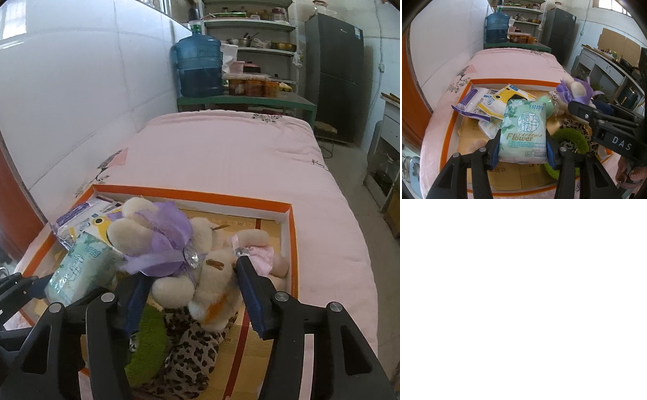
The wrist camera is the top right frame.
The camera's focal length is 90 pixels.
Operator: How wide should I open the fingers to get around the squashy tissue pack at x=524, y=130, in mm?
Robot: 48 millimeters
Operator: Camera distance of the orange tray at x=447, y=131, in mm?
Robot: 106 millimeters
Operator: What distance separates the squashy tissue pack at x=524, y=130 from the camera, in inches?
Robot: 3.8 inches
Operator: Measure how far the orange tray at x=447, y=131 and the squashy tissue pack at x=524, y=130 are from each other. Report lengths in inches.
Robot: 4.7 inches
